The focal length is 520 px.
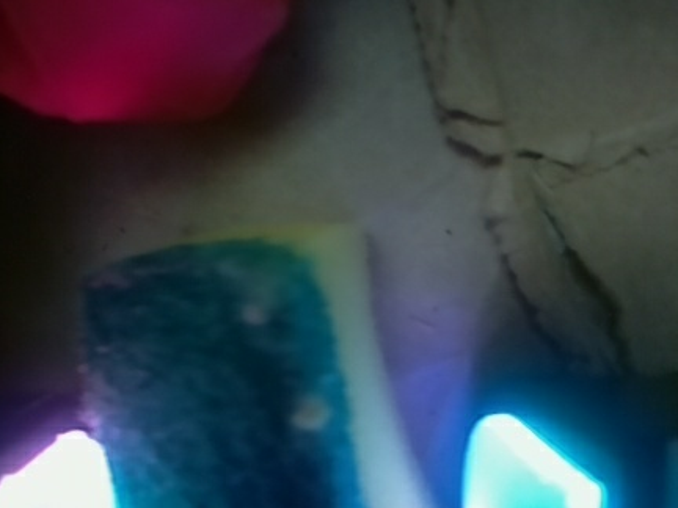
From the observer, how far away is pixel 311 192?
0.214ft

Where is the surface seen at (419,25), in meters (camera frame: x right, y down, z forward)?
(0.010, -0.028, 0.065)

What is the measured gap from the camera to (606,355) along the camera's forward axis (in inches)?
2.59

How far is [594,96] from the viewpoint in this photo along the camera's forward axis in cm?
6.5

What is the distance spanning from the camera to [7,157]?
0.211ft

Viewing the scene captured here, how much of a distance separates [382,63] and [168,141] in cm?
2.9

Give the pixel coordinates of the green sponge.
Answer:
(218, 413)

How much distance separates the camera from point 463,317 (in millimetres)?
66

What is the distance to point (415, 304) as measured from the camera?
66 millimetres

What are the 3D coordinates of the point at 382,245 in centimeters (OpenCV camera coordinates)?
(0.5, -0.1, 6.5)

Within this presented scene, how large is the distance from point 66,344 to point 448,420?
0.051 metres

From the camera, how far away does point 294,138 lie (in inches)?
2.57

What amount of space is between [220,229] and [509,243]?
1.40 inches

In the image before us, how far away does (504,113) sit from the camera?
6.5 centimetres
